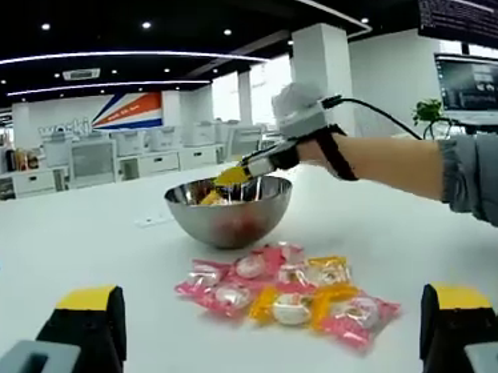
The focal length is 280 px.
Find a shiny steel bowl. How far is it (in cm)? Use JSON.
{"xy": [256, 209], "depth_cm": 35.3}
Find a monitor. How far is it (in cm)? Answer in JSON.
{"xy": [474, 84], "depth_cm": 81.7}
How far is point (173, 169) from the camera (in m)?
2.47
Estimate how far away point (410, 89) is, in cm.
449.9
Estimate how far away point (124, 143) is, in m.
2.17
